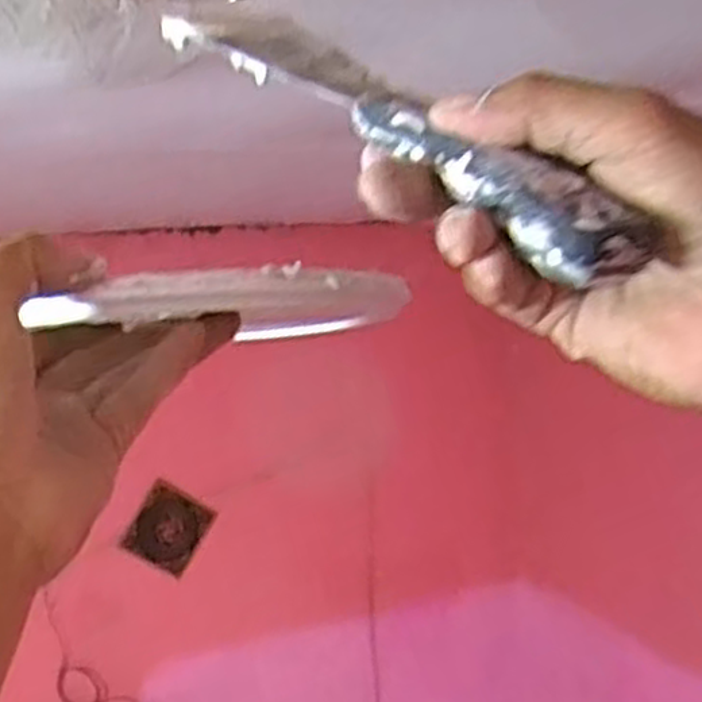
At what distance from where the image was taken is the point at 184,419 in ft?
8.614

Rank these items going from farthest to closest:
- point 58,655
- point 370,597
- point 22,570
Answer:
point 370,597
point 58,655
point 22,570

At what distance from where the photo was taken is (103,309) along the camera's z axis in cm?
31.8

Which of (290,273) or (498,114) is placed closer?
(498,114)

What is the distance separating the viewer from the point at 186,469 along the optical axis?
104.31 inches

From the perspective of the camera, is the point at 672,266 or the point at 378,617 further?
the point at 378,617

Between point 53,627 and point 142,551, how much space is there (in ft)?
0.965

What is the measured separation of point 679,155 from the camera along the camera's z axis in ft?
0.762

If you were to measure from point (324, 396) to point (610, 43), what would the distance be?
2106 mm

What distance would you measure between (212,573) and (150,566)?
17.5cm

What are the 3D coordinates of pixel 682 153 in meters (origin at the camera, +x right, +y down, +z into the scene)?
(0.077, -0.046, 0.232)

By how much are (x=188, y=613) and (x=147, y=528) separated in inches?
10.35

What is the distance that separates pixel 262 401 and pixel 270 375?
8.2 cm

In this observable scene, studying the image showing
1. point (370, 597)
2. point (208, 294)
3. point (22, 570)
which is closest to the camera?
point (22, 570)

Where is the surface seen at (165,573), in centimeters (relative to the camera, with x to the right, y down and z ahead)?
(-50.1, 59.9, 263.5)

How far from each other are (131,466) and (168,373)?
2.345m

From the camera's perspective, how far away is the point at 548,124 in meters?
0.250

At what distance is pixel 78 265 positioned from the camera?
1.018 feet

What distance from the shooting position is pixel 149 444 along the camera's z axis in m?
2.587

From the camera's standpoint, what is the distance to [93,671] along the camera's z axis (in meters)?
2.513

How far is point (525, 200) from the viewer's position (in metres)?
0.235

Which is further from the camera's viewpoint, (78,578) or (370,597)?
(370,597)

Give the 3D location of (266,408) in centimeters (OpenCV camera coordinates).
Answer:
(-23.1, 15.7, 268.2)
